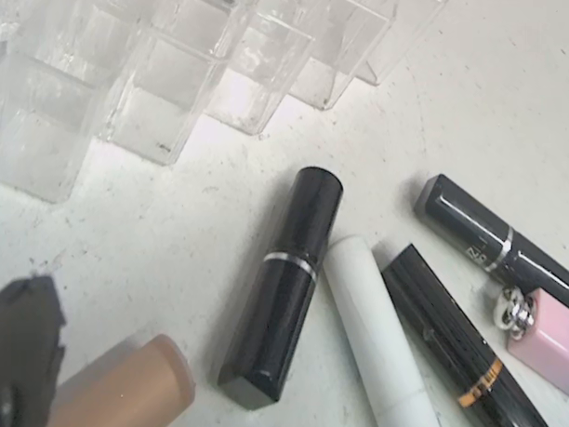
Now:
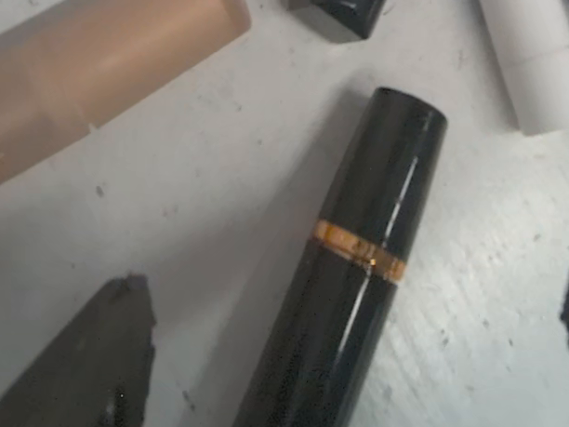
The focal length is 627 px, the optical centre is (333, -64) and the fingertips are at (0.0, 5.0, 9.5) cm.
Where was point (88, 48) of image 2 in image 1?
out of view
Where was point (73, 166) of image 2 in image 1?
out of view
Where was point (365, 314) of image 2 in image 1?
out of view
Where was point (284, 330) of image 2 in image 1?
out of view
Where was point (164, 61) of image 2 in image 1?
out of view
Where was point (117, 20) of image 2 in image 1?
[100, 406]
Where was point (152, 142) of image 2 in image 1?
out of view
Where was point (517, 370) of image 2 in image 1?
out of view
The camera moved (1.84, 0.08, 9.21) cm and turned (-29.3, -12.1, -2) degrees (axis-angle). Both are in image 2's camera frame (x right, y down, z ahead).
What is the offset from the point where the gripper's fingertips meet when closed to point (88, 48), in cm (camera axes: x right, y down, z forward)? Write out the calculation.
Same point in image 1: out of view, so can't triangulate
Depth ≈ 12.2 cm
Right of the camera = (x − centre x) × depth / focal length = (88 − 333) × 12.2 / 627 = -4.8 cm
Down from the camera = (y − centre y) × depth / focal length = (48 − (-64)) × 12.2 / 627 = 2.2 cm
From the fingertips = (right, down, depth) − fingertips = (-4.8, 2.2, 12.2) − (0.0, 5.0, 9.5) = (-4.8, -2.8, 2.7) cm
Between the fingers? no
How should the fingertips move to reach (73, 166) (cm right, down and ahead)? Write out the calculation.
Same point in image 1: out of view, so can't triangulate
Depth ≈ 13.0 cm
Right of the camera ≈ -5.4 cm
Down from the camera ≈ 4.5 cm
From the fingertips = (right, down, depth) − fingertips = (-5.4, 4.5, 13.0) − (0.0, 5.0, 9.5) = (-5.4, -0.5, 3.5) cm
Between the fingers? no
